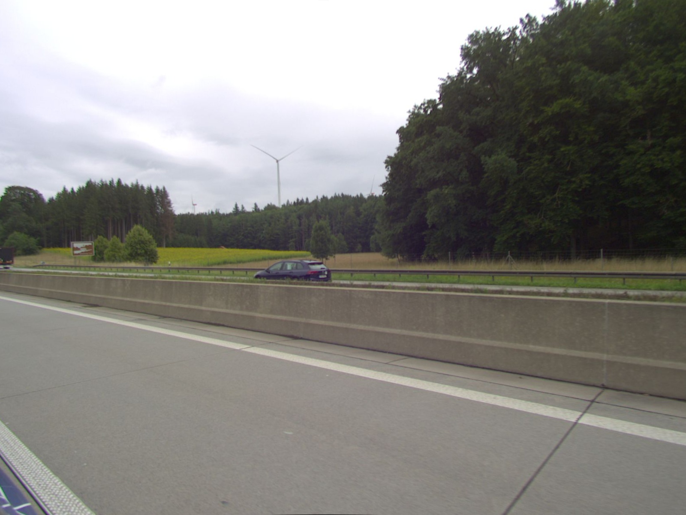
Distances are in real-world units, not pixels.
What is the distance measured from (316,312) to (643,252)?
160 feet

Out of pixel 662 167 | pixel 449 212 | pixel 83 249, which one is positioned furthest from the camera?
pixel 83 249

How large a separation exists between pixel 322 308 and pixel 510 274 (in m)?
17.9

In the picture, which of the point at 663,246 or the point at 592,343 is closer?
the point at 592,343

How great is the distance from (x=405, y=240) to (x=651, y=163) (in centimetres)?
4207

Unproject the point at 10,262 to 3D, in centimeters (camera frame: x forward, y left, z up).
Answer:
(7451, 5964, -90)

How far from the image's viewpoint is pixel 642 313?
4893mm

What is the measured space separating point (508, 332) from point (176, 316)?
8542 mm

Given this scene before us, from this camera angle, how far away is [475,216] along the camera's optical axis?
4826cm

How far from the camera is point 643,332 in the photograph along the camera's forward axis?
489cm

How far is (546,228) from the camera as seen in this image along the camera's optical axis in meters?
40.2

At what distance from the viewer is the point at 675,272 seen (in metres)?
22.3

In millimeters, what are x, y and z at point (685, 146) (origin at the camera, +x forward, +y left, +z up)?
(38620, -29924, 9458)

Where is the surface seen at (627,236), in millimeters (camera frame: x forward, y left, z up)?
(52053, -33687, 2439)

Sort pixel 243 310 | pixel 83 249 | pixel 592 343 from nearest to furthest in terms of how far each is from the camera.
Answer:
pixel 592 343
pixel 243 310
pixel 83 249

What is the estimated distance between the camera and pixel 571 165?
134ft

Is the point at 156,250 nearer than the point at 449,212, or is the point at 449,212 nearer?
the point at 449,212

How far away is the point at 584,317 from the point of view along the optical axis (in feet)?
17.2

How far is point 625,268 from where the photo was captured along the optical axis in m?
23.8

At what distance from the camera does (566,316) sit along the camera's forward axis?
5359mm

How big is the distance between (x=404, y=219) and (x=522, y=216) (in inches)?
1155

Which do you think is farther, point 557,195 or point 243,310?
point 557,195

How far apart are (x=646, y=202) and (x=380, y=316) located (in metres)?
39.1
